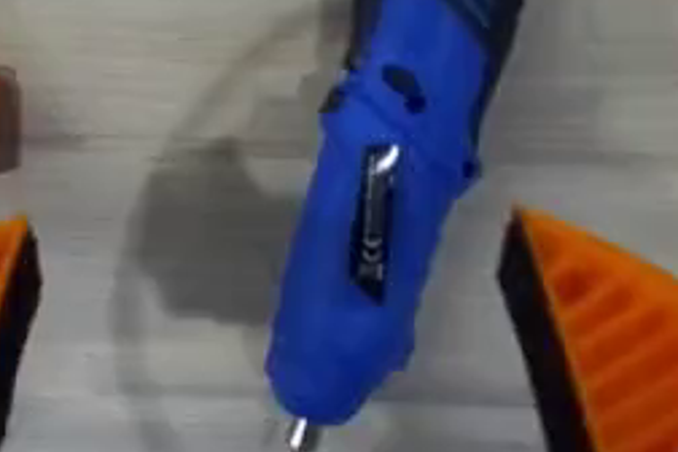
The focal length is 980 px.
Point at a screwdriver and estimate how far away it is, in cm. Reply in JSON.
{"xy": [399, 130], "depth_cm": 31.0}
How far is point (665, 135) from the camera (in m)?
0.346
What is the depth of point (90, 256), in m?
0.361
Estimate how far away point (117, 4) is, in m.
0.351
